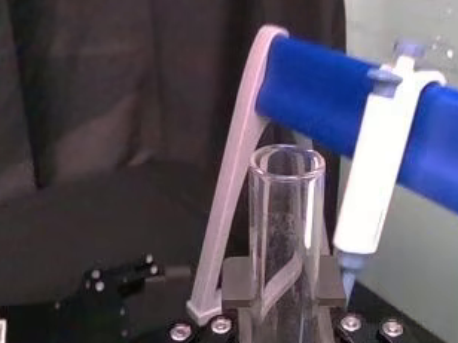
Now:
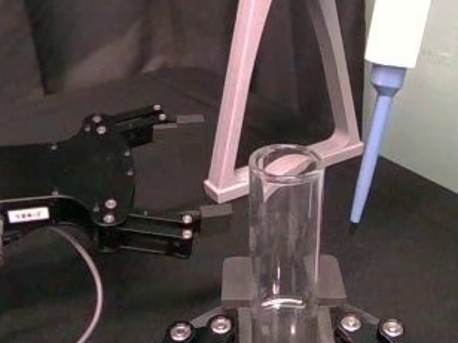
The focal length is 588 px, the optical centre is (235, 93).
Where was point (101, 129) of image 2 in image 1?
[100, 286]
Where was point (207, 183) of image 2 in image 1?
[189, 304]
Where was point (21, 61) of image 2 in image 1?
[17, 158]
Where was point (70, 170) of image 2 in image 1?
[72, 331]
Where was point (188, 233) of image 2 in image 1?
out of view
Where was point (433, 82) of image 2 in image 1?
hidden
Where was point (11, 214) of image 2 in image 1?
out of view
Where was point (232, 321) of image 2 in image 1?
on the gripper
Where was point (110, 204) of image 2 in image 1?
out of view
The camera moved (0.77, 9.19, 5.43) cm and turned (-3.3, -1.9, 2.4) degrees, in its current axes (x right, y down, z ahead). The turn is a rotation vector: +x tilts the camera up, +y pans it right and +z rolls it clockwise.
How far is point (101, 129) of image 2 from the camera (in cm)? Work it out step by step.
Same point in image 1: (100, 286)
Lens distortion: small
Corrected for the turn = (100, 286) rotated by (3.3, 1.9, -2.4) degrees = (130, 253)
Shift in y = 253 − 129 = 124 px
Pixels from centre = 253 − 93 = 160 px
Depth = (focal length × move down − pixels from centre × move ahead) / shift = (588 × 9.19 − 160 × 5.43) / 124 = (5403.72 − 868.8) / 124 = 4534.92 / 124 = 36.6 cm
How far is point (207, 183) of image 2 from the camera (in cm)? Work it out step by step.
Same point in image 1: (189, 304)
Lens distortion: small
Corrected for the turn = (189, 304) rotated by (3.3, 1.9, -2.4) degrees = (217, 267)
Shift in y = 267 − 183 = 84 px
Pixels from centre = 267 − 93 = 174 px
Depth = (focal length × move down − pixels from centre × move ahead) / shift = (588 × 9.19 − 174 × 5.43) / 84 = (5403.72 − 944.82) / 84 = 4458.9 / 84 = 53.1 cm
